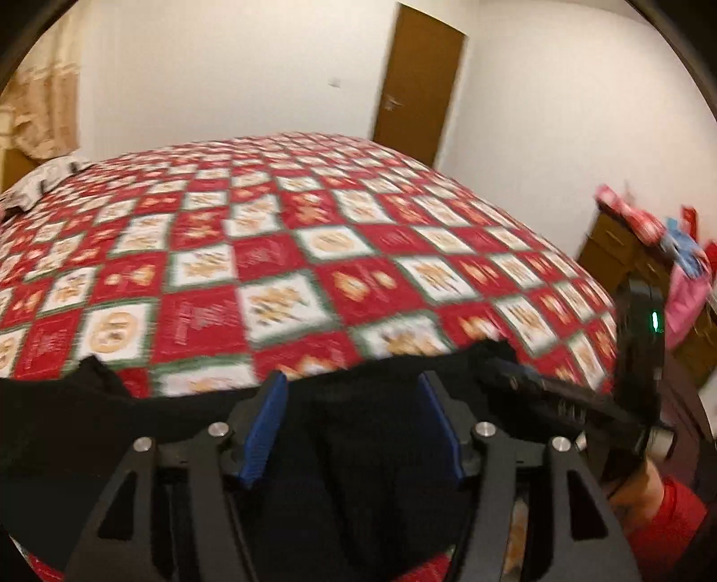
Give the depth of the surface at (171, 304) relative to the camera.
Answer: The camera is 8.8 in from the surface at (171, 304).
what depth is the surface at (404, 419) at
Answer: 6.5 in.
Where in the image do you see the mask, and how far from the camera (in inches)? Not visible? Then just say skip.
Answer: skip
